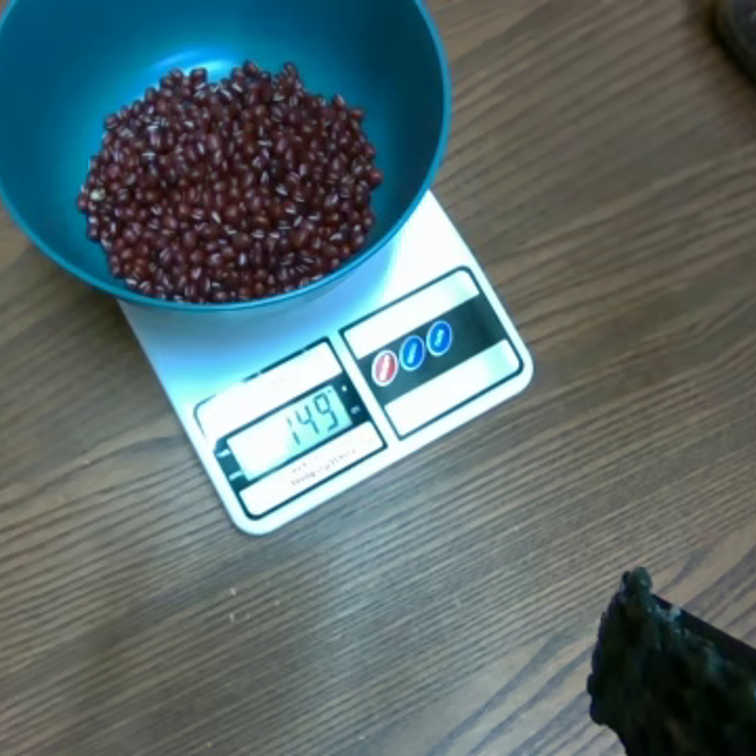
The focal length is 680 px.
Query: Is the scale near (460, 360) inside 7 inches of the manipulator's finger tips? Format: JSON
Result: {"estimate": false}
Query: Distance of the lit display near (297, 427) from the gripper fingertips in inches? Format: JSON
Result: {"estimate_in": 8.0}
